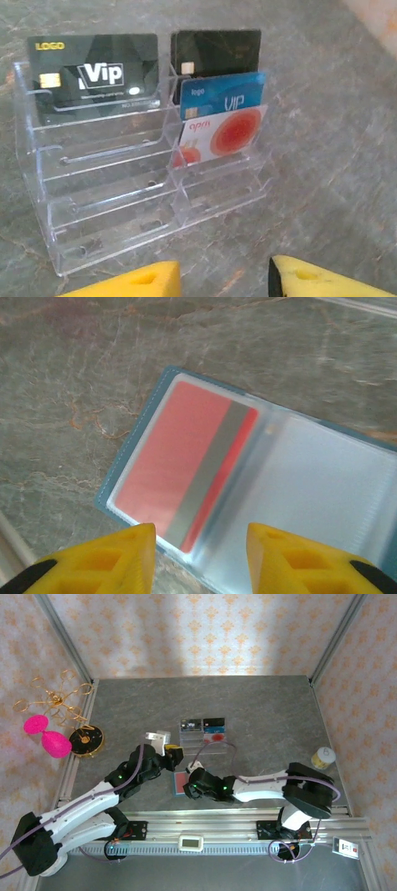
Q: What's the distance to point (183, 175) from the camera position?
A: 299 mm.
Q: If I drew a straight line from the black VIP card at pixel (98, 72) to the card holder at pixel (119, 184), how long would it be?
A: 101 mm.
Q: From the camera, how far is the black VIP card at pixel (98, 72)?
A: 237 mm.
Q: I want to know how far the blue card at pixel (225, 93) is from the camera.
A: 290 mm.
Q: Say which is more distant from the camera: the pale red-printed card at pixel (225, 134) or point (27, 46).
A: The pale red-printed card at pixel (225, 134).
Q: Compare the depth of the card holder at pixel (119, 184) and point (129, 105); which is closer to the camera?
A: Point (129, 105).
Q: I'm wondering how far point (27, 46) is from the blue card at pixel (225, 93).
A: 145 mm.
